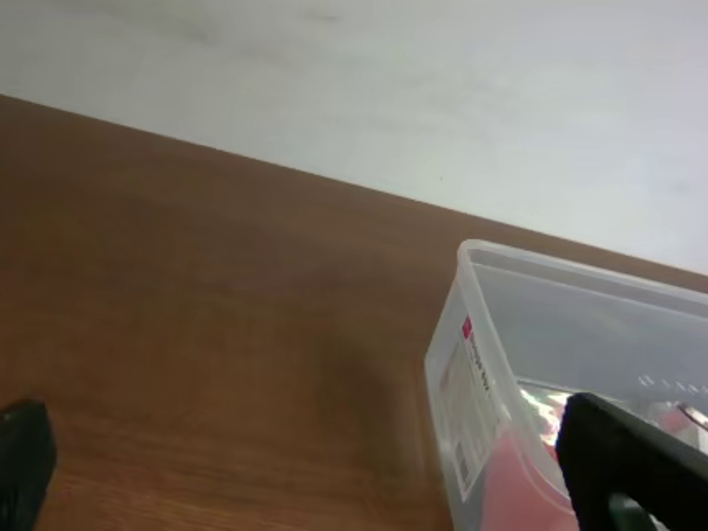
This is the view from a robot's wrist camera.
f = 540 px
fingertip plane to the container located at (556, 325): 0.24 m
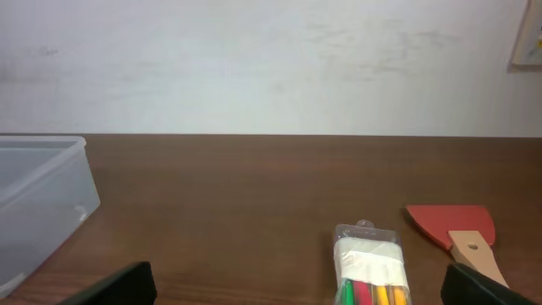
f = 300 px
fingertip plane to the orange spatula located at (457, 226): 0.22 m
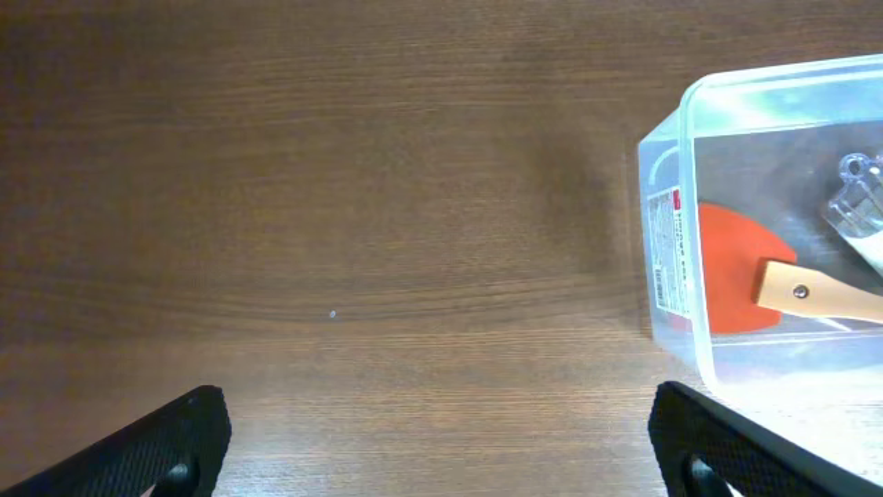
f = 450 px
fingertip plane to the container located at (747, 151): 0.27 m
